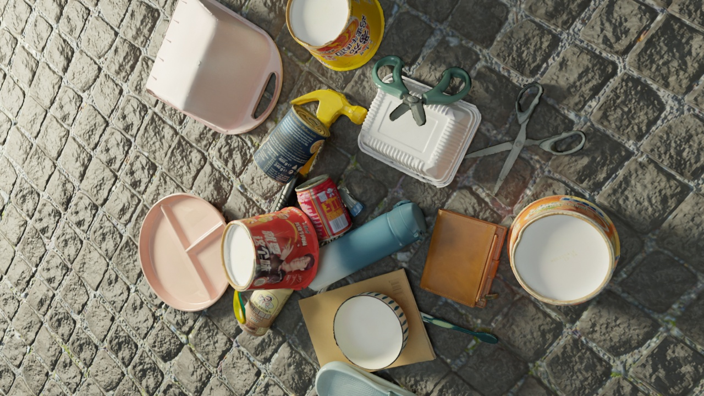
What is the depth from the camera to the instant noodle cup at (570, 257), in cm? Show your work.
Opposite edges: (507, 248), (620, 248)
Real span parallel to the image plane ≈ 15.2 cm
Span in the image = 620 - 507 = 113 px
Focal length ≈ 500 px
Distance = focal length · real span / span in the image = 500 · 15.2 / 113 = 67.3 cm
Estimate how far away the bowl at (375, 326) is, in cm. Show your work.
Opposite edges: (370, 291), (370, 370)
Real span parallel to the image plane ≈ 12.3 cm
Span in the image = 370 - 291 = 79 px
Distance = focal length · real span / span in the image = 500 · 12.3 / 79 = 77.8 cm
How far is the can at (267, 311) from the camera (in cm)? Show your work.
Opposite edges: (283, 288), (252, 335)
Real span parallel to the image plane ≈ 9.9 cm
Span in the image = √((283 - 252)² + (335 - 288)²) = 56 px
Distance = focal length · real span / span in the image = 500 · 9.9 / 56 = 88.4 cm
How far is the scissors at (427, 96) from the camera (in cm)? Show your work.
Opposite edges: (371, 71), (470, 89)
Real span parallel to the image plane ≈ 14.6 cm
Span in the image = √((470 - 371)² + (89 - 71)²) = 101 px
Distance = focal length · real span / span in the image = 500 · 14.6 / 101 = 72.3 cm
